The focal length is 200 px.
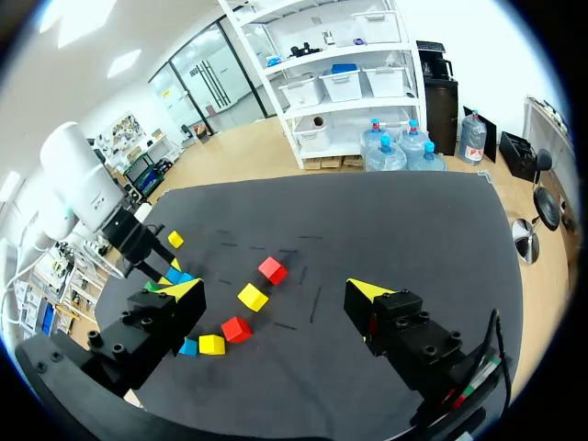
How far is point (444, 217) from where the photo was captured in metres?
0.252

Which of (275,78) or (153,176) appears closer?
(275,78)

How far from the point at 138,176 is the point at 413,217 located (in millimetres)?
4773

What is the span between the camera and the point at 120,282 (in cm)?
48.4

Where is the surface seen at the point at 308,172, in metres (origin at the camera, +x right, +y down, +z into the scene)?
(0.247, -0.381, 1.736)

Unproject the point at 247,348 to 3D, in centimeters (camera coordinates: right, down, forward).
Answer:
(-5.1, 20.6, 24.1)

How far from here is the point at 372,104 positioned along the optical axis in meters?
1.091

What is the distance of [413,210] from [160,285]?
58.5 centimetres

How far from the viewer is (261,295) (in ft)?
0.902

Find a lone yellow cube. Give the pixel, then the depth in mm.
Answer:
[175, 239], 469 mm

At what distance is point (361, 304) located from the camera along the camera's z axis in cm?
8.3

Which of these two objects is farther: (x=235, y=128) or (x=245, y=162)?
(x=235, y=128)

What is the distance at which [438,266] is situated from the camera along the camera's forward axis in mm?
209

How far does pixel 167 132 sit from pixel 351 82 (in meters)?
5.000

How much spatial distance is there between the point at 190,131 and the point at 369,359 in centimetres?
535.1

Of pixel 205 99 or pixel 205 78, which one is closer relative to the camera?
pixel 205 78

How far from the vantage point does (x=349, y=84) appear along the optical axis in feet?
3.483

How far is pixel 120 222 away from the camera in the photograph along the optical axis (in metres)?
0.246
